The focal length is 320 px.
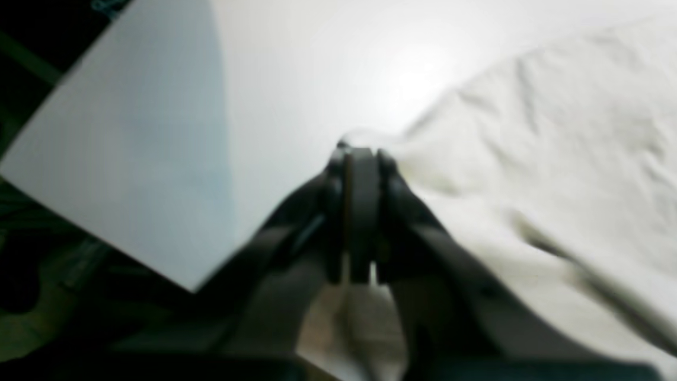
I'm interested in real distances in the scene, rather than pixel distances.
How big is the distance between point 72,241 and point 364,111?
984 millimetres

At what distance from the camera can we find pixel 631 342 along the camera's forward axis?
0.214 meters

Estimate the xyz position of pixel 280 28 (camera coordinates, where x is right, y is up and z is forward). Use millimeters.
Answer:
(-42, 118, 235)

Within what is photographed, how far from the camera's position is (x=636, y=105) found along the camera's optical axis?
242 mm

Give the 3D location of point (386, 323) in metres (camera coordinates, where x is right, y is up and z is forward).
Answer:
(0.032, -0.087, 0.211)

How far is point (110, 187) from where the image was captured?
214 millimetres

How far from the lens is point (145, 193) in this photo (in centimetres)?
21.6

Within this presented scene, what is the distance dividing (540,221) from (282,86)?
0.677ft

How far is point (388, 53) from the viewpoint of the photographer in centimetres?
24.1

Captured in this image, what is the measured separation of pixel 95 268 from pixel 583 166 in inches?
42.16

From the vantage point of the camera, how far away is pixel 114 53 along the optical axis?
0.223 m

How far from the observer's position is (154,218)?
0.215 metres

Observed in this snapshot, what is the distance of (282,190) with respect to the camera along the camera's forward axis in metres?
0.224

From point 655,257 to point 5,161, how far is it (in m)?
0.452
